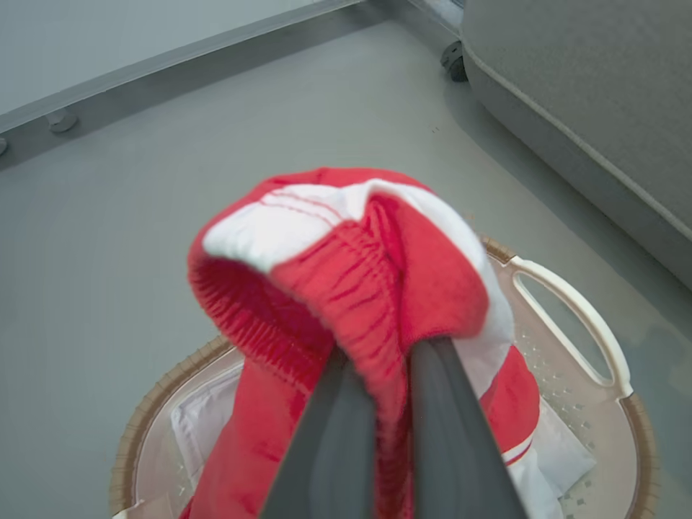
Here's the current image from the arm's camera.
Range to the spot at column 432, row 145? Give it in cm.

49.7

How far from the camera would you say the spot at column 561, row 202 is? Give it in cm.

45.2

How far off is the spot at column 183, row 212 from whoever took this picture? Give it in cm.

45.4

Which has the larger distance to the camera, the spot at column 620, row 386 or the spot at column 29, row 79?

spot at column 29, row 79

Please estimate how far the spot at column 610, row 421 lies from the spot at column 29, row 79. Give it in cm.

65.2

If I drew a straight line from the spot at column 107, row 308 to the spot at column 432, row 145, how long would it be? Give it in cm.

45.2

